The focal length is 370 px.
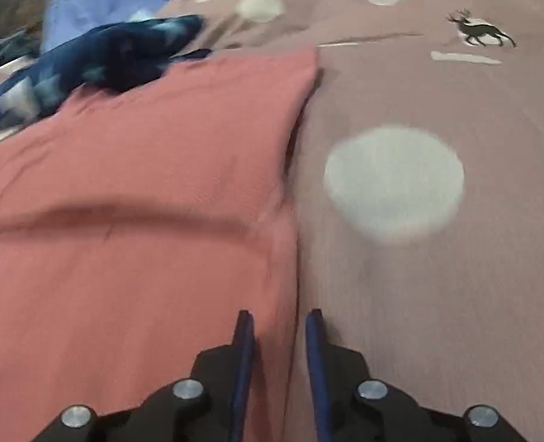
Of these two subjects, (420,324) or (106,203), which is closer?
(420,324)

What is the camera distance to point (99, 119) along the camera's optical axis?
0.976ft

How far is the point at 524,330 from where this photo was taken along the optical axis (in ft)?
0.329

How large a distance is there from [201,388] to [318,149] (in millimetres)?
139

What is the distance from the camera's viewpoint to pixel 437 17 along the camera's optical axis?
416 millimetres

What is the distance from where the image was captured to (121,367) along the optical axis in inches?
5.31

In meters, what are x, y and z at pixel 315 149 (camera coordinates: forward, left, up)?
(0.187, -0.023, 0.037)

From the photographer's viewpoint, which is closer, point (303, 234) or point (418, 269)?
point (418, 269)

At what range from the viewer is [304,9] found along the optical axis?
0.502m

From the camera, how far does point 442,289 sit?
12.1cm

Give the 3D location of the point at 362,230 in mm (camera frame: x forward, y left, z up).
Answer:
(147, -37, -4)

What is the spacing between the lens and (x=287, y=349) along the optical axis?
120mm

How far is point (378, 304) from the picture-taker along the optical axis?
0.412ft

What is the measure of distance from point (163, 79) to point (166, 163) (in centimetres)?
13.9

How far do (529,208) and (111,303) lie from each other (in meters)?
0.196

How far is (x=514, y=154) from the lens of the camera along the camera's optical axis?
15.3 centimetres

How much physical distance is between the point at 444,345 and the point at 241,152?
14.0 cm

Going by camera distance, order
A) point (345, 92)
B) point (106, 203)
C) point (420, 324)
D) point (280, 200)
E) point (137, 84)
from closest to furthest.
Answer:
point (420, 324) < point (280, 200) < point (106, 203) < point (345, 92) < point (137, 84)

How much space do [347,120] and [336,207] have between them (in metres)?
0.070

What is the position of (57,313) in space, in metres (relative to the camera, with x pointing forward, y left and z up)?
(0.164, 0.113, -0.048)

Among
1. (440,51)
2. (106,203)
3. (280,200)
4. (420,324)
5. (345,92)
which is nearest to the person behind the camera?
(420,324)

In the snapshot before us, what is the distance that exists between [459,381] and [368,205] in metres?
0.084

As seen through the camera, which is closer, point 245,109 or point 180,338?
point 180,338
